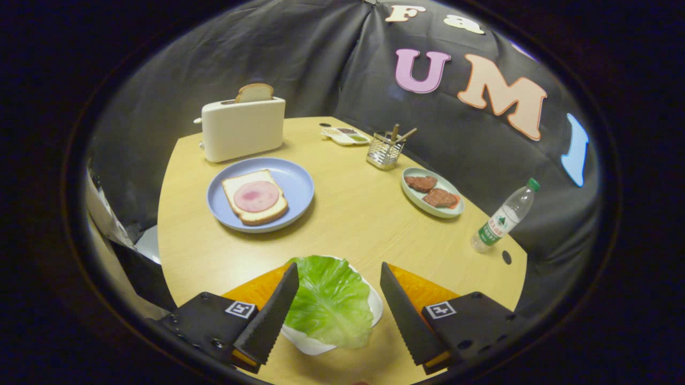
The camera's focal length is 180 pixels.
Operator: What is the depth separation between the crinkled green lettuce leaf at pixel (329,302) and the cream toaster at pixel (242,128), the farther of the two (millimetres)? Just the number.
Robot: 150
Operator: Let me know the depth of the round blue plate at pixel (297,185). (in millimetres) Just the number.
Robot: 347
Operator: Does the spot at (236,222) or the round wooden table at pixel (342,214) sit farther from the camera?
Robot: round wooden table at pixel (342,214)
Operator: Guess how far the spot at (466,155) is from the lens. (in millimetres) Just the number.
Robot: 529
